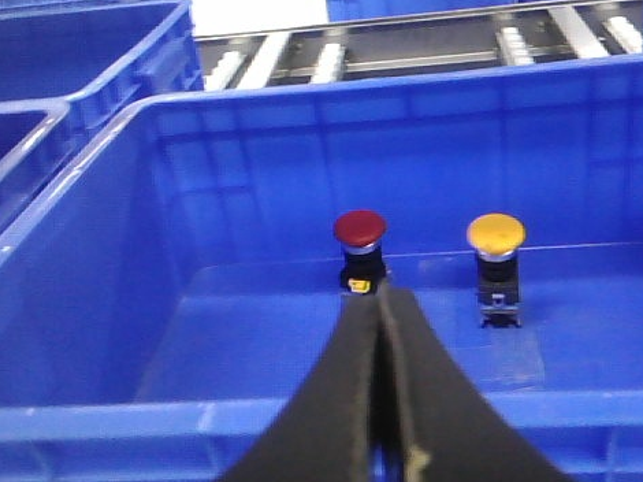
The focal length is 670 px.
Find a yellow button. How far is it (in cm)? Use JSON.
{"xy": [494, 233], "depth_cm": 45.3}
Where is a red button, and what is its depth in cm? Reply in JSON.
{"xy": [360, 229], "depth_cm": 47.9}
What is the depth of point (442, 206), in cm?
53.7
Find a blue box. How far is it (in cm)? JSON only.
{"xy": [4, 174], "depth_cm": 42.8}
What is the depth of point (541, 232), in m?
0.542
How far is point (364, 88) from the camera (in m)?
0.495
